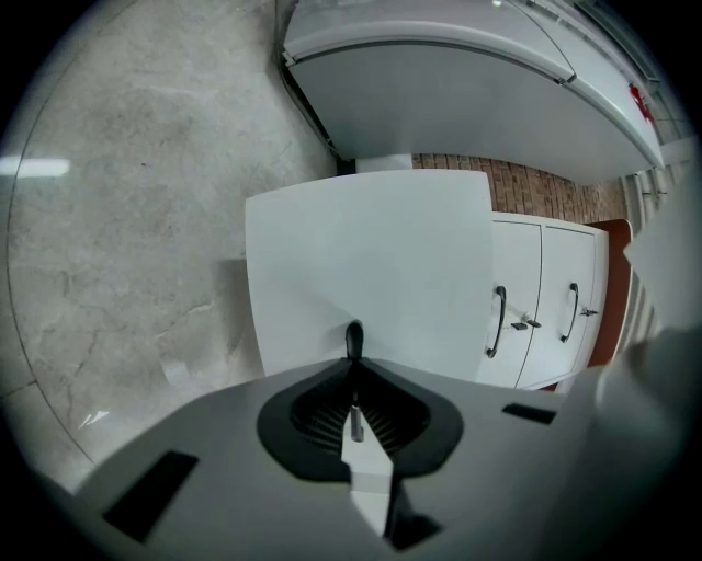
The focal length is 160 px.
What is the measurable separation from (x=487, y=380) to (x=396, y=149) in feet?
2.558

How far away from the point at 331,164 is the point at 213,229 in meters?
0.597

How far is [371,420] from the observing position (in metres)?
0.084

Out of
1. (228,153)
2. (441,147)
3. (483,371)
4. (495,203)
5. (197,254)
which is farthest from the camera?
(495,203)

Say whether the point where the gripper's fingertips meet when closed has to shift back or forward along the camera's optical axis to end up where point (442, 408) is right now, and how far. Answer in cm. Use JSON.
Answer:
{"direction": "back", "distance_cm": 6.1}

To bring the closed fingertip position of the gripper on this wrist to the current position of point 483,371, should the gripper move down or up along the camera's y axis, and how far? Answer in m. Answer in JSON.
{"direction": "down", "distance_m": 0.097}

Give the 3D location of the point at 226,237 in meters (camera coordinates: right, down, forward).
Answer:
(-0.163, -0.055, 0.181)

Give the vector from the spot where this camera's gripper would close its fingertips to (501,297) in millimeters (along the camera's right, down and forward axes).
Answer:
(196, -28, 69)

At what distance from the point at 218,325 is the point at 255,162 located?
25.4cm

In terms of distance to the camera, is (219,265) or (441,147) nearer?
(219,265)

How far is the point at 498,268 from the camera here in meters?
0.186

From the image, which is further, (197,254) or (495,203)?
(495,203)

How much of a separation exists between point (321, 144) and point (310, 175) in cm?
19.9

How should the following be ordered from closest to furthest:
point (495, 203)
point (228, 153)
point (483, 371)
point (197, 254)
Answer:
1. point (197, 254)
2. point (228, 153)
3. point (483, 371)
4. point (495, 203)

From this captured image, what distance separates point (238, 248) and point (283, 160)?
0.227 m

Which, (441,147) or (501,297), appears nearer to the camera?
(501,297)

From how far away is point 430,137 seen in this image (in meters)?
0.455

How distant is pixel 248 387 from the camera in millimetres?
62

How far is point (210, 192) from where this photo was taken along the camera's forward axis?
14.9 cm

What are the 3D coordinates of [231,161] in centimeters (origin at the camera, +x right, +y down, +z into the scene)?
(-16.8, -16.5, 17.2)

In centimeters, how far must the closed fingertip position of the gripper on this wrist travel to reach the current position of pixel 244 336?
19.0

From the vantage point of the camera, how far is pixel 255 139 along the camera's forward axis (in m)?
0.203

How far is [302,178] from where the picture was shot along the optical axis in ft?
1.225

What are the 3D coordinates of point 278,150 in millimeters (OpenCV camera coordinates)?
(-149, -261, 268)

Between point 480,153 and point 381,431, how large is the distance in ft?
2.980

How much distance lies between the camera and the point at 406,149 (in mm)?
550

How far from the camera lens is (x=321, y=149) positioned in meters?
0.489
